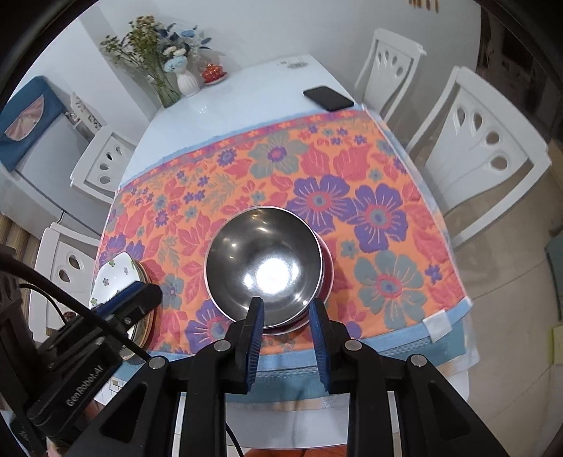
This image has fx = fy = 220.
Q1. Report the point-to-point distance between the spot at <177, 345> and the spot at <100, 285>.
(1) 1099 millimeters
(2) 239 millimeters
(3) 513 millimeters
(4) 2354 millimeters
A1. 2

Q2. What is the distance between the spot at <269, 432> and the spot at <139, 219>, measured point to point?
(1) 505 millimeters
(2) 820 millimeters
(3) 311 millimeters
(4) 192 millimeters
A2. 1

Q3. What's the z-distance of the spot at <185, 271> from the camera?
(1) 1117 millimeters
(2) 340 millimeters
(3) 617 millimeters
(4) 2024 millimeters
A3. 2

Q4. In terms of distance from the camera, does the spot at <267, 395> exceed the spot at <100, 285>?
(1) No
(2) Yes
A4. 1

